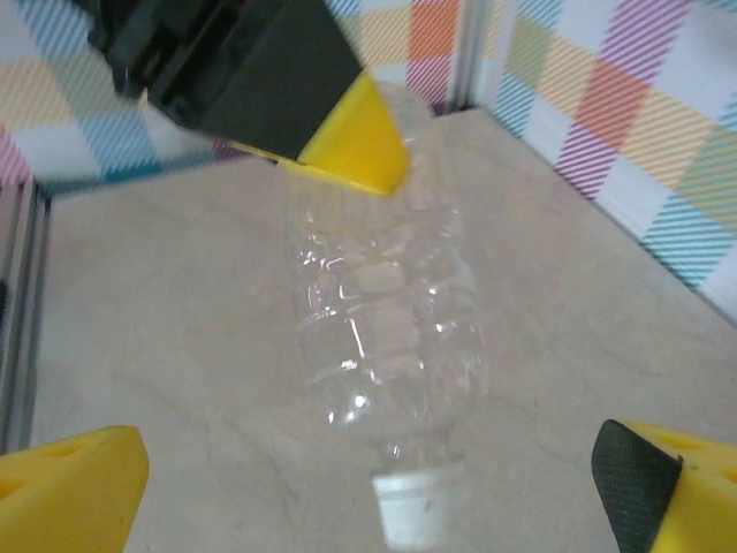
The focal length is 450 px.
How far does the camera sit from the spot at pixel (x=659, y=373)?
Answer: 0.45 meters
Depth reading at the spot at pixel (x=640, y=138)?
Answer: 0.54 meters
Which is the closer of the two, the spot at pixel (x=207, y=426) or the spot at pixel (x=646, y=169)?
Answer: The spot at pixel (x=207, y=426)
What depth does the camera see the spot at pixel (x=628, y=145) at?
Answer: 0.56 meters
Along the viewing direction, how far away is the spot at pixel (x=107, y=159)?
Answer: 0.69 meters
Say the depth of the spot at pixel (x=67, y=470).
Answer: 0.07 meters
